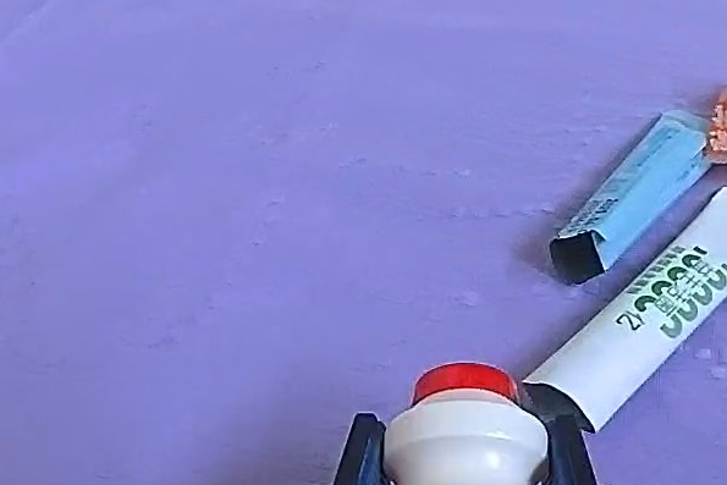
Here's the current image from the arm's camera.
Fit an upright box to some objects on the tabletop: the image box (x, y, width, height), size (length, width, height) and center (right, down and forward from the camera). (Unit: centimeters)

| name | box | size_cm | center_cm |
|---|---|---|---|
| light blue tube | [549, 110, 160, 173] | [8.1, 2.0, 1.7] | [7.6, -1.7, 18.8] |

